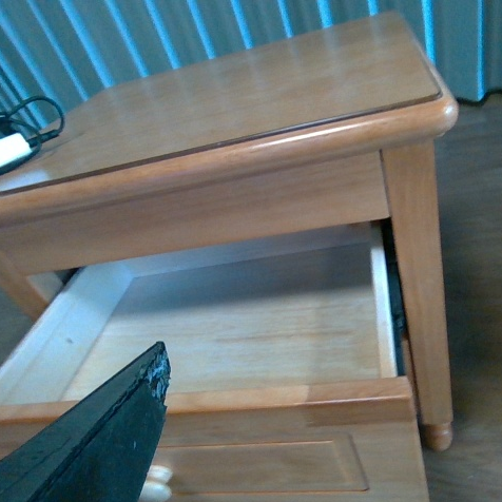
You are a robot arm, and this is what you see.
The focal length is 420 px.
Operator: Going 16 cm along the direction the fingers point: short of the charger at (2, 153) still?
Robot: yes
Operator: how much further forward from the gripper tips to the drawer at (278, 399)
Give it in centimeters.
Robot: 9.0 cm ahead.
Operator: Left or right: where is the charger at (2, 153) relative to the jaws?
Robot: I'm going with left.
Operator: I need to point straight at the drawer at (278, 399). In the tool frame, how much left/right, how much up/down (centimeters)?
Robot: The sideways and vertical offset from the gripper's axis to the drawer at (278, 399) is 2.0 cm to the left and 11.8 cm down.
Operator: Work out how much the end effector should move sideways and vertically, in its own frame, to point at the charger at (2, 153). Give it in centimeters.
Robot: To line the gripper up with the charger at (2, 153) in its own frame, it should move 29.4 cm to the left and 4.3 cm down.
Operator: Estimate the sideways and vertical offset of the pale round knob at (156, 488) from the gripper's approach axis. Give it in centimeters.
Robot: Move the gripper 10.5 cm to the left and 20.7 cm down.
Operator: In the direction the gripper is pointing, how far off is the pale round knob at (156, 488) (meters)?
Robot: Approximately 0.090 m.
